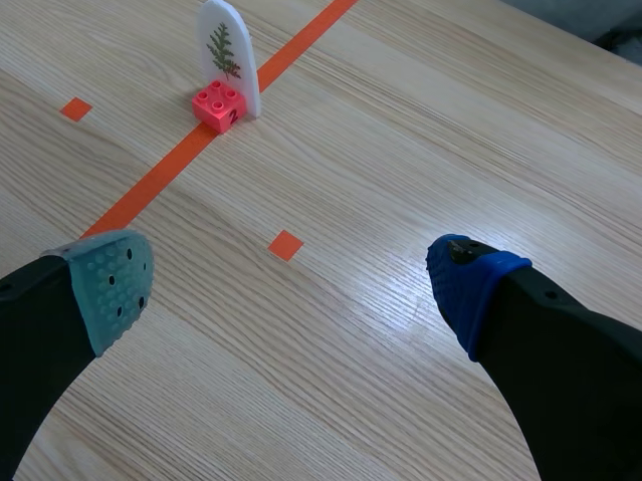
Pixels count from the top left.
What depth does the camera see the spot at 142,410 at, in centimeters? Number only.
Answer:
23.8
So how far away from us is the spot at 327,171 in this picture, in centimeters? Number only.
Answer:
32.8
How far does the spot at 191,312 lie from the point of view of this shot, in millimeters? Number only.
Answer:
266
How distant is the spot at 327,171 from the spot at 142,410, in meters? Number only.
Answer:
0.216
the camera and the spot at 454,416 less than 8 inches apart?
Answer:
Nope
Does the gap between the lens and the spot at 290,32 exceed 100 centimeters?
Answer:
Nope
